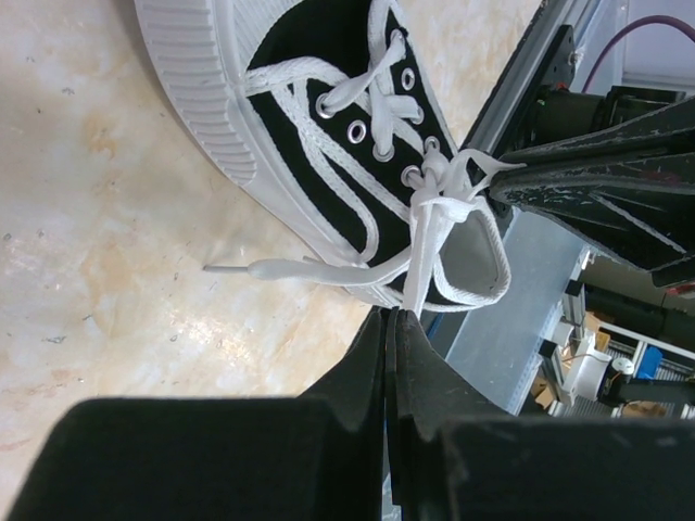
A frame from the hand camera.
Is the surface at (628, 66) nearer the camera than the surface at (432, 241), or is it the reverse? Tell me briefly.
The surface at (432, 241), it seems.

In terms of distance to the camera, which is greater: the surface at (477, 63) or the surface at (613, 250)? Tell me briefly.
Probably the surface at (477, 63).

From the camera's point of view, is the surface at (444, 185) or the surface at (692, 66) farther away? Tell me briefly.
That would be the surface at (692, 66).

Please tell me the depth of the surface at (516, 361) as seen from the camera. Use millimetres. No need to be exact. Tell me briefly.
Roughly 684 mm.

